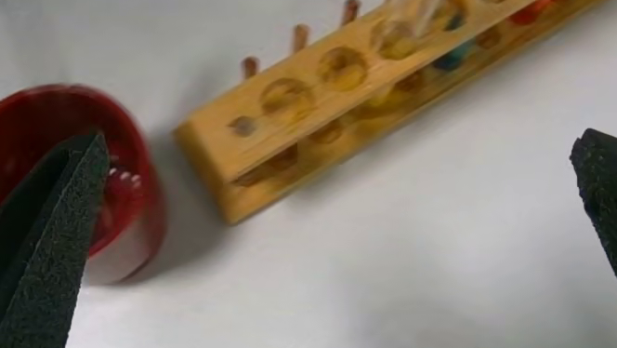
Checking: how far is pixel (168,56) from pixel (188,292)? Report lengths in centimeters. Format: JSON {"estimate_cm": 14.6}
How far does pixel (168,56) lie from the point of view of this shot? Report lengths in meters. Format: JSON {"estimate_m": 0.369}
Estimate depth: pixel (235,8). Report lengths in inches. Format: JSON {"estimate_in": 15.0}
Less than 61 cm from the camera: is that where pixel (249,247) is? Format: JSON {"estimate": true}
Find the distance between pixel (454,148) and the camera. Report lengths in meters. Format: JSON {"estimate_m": 0.361}
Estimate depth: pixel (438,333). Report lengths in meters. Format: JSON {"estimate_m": 0.325}
